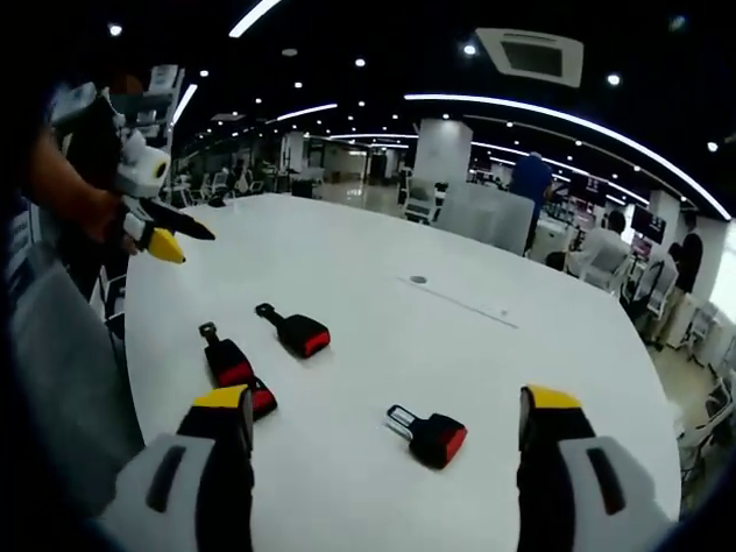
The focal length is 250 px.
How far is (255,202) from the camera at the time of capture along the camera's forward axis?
142.3cm

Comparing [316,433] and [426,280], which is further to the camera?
[426,280]

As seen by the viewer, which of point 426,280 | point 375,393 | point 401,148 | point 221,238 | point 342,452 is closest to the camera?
point 342,452

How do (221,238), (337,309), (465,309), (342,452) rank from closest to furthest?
(342,452), (337,309), (465,309), (221,238)

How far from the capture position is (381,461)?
0.188 m

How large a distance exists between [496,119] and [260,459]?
5.802 meters

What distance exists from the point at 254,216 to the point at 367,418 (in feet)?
3.522

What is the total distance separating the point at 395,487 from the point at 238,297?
1.341 ft

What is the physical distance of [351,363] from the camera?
31.3cm

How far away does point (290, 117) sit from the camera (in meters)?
5.459

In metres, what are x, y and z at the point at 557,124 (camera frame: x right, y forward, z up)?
(3.614, 2.990, 3.001)

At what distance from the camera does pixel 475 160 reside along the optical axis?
5.440 metres

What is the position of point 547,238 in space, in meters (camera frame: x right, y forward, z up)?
(1.980, 2.168, 0.435)

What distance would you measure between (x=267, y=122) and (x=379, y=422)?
7306 millimetres

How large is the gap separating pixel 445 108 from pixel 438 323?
575.6 centimetres

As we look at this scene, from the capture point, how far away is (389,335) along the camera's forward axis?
37.7cm

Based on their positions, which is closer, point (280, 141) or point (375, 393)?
point (375, 393)

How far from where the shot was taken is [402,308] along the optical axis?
45.5cm

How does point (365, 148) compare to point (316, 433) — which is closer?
point (316, 433)

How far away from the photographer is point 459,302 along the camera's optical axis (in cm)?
49.6

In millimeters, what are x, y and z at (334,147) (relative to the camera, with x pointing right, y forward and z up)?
(-914, 5953, 3469)

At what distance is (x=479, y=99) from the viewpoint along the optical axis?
3.242 meters

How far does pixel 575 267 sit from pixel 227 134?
755.5 cm
